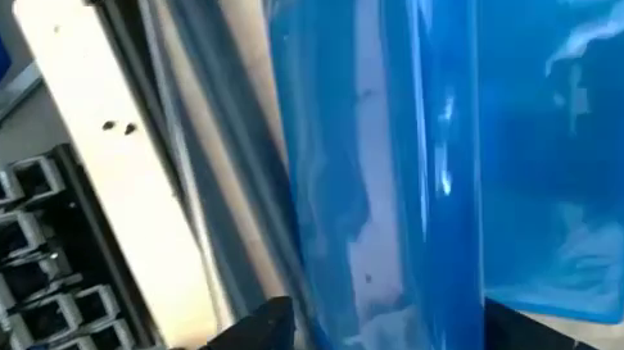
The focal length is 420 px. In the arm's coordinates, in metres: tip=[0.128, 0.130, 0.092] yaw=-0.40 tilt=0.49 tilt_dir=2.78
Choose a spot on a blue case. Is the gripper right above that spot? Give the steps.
Blue case: pixel (568, 46)
Going straight down, the gripper lands at: (456, 204)
Gap right in the image ≈ 0.034 m
Gap up in the image ≈ 0.065 m
Image right, in the arm's axes = (cos(yaw), sin(yaw)) = (cos(-0.40), sin(-0.40)) = (0.921, -0.389)
Image up, in the arm's axes = (-sin(yaw), cos(yaw)) = (0.389, 0.921)
Move = gap right × image right + gap up × image up = 0.034 × (0.921, -0.389) + 0.065 × (0.389, 0.921) = (0.057, 0.047) m
Goal = tip + move = (0.128, 0.130) + (0.057, 0.047) = (0.185, 0.177) m
Distance to move = √(0.057² + 0.047²) = 0.074 m
Lined up (within 0.02 m)? 0.074 ≥ 0.02, so no
